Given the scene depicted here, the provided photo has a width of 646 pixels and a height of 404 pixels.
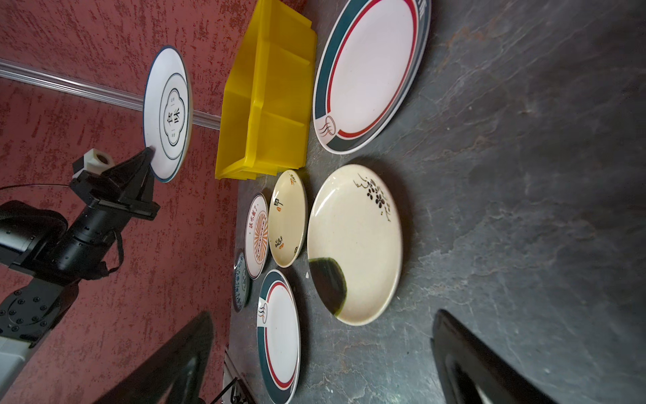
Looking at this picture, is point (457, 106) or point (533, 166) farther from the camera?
point (457, 106)

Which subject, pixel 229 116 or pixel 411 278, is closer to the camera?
pixel 411 278

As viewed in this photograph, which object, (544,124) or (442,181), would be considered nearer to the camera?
(544,124)

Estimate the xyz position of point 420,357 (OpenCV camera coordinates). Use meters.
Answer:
(0.078, 0.116, 0.175)

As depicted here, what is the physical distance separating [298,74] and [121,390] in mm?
374

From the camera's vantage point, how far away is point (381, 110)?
0.23 meters

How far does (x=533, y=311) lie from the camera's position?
0.404 feet

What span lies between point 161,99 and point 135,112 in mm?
535

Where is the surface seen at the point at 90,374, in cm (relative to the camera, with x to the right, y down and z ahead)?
(-58.0, 42.5, 57.5)

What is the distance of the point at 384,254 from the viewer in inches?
8.33

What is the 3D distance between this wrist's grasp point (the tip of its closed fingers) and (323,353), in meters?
0.23

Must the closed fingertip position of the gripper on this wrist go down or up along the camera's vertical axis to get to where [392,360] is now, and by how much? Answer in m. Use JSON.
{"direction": "down", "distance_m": 0.082}

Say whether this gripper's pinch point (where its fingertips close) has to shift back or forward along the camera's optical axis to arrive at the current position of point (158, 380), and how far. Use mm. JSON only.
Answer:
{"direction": "back", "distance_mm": 26}

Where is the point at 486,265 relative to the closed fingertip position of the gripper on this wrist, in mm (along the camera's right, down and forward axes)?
(107, -9, 49)

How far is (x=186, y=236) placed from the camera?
0.75 m

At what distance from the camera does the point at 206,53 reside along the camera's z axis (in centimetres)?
58.6

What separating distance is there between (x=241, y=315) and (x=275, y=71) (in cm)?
57.0

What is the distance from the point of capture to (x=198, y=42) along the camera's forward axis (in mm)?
553

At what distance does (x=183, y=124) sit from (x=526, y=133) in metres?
0.37

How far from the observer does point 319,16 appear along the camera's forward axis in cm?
38.5

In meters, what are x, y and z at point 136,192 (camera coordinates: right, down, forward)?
(-0.287, -0.006, 0.357)

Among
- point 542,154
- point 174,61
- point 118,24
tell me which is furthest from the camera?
point 118,24

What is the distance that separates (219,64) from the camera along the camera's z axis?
623 millimetres

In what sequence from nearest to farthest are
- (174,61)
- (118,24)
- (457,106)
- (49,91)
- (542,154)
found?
(542,154) → (457,106) → (174,61) → (118,24) → (49,91)

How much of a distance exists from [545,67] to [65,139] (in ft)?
3.27

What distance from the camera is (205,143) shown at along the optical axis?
840 mm

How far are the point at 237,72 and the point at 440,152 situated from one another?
0.53 metres
